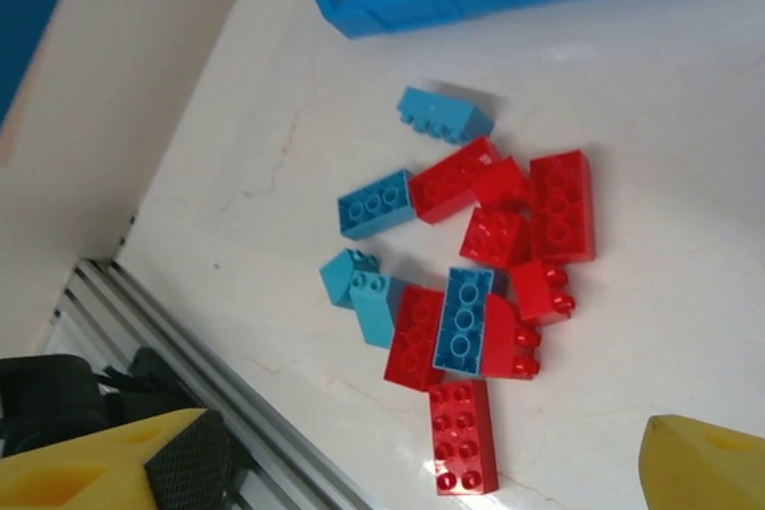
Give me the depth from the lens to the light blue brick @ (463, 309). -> That's 0.322m.
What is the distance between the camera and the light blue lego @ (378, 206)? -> 0.378m from the camera.
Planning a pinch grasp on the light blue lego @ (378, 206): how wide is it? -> That'd be about 0.036m.
